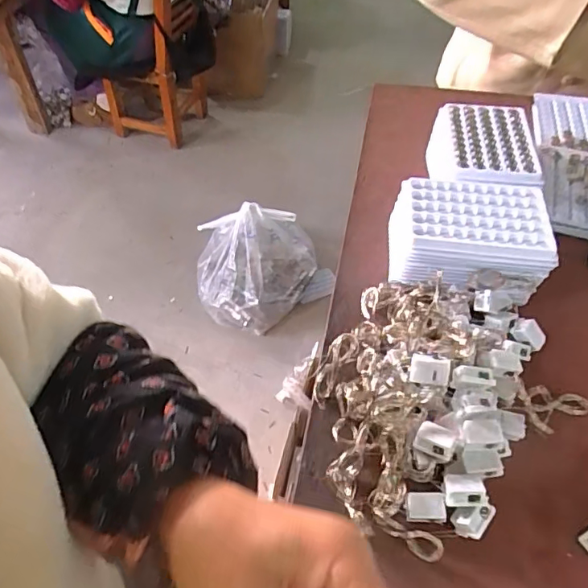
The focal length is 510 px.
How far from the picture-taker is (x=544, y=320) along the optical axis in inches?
18.73

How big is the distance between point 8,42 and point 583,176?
1.84m

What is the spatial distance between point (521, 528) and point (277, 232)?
1047mm

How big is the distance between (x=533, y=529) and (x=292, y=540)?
0.814ft

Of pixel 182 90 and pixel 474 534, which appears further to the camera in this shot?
pixel 182 90

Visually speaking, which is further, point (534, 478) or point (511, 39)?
point (511, 39)

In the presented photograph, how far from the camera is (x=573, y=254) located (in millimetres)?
533

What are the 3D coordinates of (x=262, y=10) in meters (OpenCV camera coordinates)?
(-0.129, -1.093, 2.013)

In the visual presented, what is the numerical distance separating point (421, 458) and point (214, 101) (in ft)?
6.51

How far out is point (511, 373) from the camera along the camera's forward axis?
0.41 m

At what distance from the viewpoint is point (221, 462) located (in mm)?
247

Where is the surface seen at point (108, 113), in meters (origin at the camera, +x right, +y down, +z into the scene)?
(-0.691, -0.662, 1.864)

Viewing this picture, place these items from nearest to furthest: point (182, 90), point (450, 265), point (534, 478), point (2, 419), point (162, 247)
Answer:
point (2, 419) < point (534, 478) < point (450, 265) < point (162, 247) < point (182, 90)

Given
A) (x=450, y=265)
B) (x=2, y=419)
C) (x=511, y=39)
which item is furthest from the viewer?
(x=511, y=39)

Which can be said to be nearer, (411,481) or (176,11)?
(411,481)

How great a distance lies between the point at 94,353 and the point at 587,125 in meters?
0.73

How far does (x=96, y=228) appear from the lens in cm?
162.2

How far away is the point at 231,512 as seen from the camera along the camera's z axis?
0.21 metres

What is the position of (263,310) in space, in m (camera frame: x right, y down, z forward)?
(-0.081, 0.044, 1.287)

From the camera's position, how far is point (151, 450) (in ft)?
0.75

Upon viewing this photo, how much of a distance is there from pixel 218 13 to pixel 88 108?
1.908ft

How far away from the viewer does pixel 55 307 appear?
30.9 centimetres

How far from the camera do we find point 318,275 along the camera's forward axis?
4.712 feet
